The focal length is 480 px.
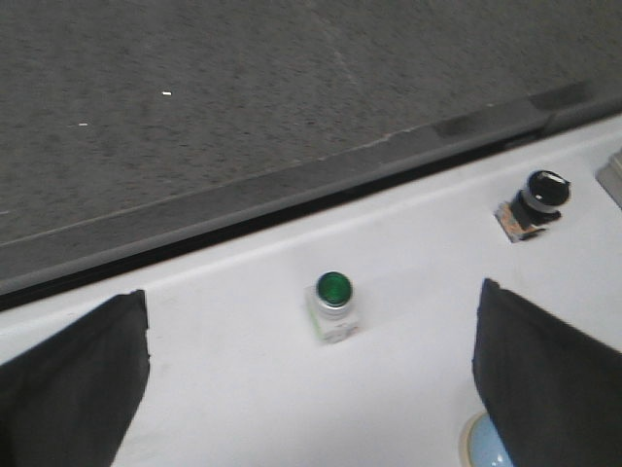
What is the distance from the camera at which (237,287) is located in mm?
396

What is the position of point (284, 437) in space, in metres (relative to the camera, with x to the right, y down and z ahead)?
(-0.020, 0.160, 0.341)

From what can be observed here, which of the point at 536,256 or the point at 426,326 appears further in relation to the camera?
the point at 536,256

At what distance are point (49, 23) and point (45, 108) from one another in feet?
0.31

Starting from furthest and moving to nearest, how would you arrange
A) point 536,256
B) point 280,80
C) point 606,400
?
point 536,256 → point 280,80 → point 606,400

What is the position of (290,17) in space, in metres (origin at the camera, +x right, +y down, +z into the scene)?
(-0.019, -0.174, 0.428)

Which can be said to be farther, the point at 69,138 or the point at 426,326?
the point at 426,326

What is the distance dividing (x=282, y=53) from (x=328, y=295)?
0.21 meters

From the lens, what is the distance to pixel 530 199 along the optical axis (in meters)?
0.39

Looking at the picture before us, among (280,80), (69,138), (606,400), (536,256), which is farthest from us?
(536,256)

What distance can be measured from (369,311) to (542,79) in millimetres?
246

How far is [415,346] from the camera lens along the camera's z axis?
14.95 inches

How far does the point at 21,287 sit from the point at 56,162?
110mm

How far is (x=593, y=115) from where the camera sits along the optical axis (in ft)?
1.68

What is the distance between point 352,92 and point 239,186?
12.4 centimetres

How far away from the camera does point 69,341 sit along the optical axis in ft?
0.26

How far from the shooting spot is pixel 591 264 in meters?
0.43

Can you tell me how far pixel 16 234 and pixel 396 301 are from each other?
280 millimetres

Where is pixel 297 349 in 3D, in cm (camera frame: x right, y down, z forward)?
(-1.1, 10.8, 37.3)

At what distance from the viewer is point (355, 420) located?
1.146 feet

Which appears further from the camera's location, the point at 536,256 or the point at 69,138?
the point at 536,256

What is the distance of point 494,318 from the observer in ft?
0.32

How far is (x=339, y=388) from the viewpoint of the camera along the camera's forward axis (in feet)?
1.18
